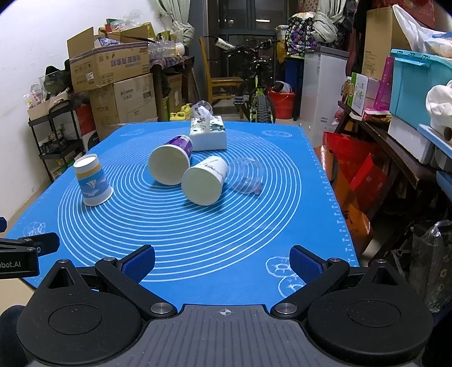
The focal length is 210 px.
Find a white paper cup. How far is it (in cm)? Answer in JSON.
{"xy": [203, 181], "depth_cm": 33.0}
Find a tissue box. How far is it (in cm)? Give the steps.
Pixel: (208, 135)
Endpoints: (189, 134), (225, 132)
Span in pixels = √((225 − 189)² + (134 − 132)²) = 36 px
Physical span ≈ 8.6 cm
Distance from the camera = focal length × physical span ÷ span in pixels = 210 × 8.6 ÷ 36 = 50.2 cm
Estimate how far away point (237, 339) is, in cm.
4.5
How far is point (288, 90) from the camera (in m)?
1.990
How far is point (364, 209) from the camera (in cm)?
78.2
